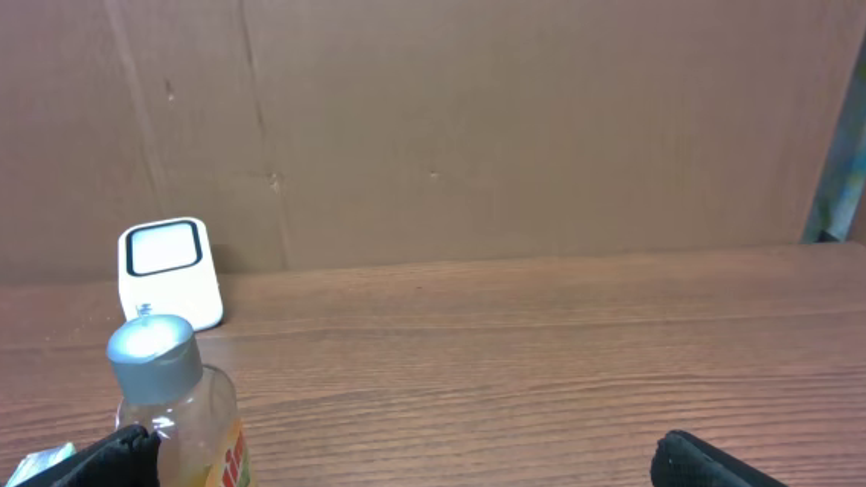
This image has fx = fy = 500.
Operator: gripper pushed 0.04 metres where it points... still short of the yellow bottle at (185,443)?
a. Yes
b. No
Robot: a
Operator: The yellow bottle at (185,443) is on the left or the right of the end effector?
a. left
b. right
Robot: a
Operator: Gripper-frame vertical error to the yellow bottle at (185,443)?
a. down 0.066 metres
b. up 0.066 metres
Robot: a
